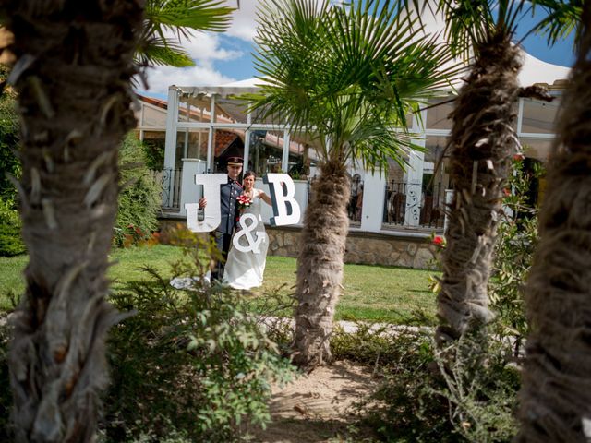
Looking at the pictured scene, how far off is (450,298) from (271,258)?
940cm

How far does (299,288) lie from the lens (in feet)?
15.4

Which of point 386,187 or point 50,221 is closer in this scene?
point 50,221

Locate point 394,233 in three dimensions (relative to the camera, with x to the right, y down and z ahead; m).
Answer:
(2.42, 0.30, 12.69)

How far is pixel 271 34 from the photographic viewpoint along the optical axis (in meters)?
4.50

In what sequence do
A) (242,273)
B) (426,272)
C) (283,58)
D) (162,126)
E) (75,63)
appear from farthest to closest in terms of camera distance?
1. (162,126)
2. (426,272)
3. (242,273)
4. (283,58)
5. (75,63)

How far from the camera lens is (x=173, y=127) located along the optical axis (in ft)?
51.1

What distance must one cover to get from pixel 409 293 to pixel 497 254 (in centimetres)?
470

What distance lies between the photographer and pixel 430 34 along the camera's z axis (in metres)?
4.09

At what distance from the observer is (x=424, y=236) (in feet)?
40.5

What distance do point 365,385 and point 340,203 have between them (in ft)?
5.22

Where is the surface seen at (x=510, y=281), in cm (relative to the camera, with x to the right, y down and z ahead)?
(167, 46, 405)

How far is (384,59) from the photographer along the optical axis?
4184 millimetres

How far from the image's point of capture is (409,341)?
398cm

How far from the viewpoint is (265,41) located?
4.52m

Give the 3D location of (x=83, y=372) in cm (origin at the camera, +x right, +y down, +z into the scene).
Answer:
(-75, 53, 184)

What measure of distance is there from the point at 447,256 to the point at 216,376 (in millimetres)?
1674

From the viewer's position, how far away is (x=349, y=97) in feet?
15.5

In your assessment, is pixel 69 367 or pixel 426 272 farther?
pixel 426 272

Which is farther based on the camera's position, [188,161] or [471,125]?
[188,161]

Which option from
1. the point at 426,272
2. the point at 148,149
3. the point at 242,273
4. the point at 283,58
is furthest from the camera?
the point at 148,149

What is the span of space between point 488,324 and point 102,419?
232 centimetres

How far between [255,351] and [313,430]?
2.77 feet
